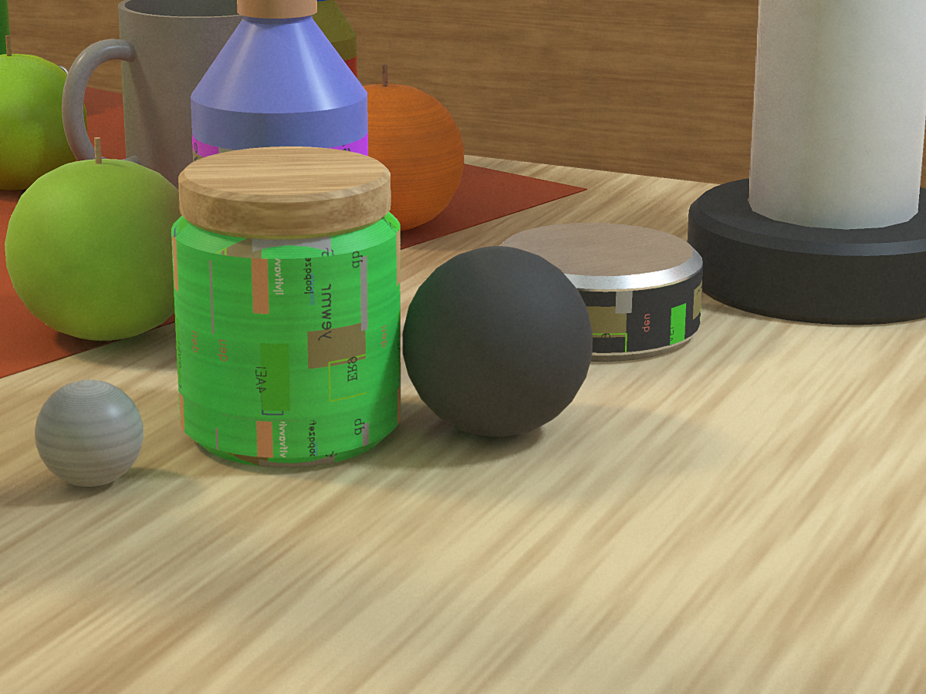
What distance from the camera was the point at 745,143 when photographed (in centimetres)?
373.8

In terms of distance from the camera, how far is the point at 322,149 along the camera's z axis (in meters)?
0.699

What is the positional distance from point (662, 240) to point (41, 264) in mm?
249

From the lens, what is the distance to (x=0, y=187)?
1005mm

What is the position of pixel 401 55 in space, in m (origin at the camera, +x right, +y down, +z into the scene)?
(-0.122, -0.579, 3.920)

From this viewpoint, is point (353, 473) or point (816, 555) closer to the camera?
point (816, 555)

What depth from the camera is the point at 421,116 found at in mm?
914

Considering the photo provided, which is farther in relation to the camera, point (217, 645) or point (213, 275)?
point (213, 275)

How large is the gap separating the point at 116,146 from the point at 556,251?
0.398 meters

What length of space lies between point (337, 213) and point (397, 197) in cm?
26.9

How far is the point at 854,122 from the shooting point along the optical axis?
0.812 m

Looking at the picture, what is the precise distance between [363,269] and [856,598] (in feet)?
0.634

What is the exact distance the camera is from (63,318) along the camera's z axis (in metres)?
0.767

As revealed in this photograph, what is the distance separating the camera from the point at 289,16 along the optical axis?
0.733 metres

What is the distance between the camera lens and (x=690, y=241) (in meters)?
0.862

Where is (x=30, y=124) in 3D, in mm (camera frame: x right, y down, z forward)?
(-214, -110, 979)

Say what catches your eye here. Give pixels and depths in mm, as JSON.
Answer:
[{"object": "jar", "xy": [287, 305], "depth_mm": 645}, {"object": "can", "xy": [626, 284], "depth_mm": 761}]

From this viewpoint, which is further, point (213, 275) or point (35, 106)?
point (35, 106)
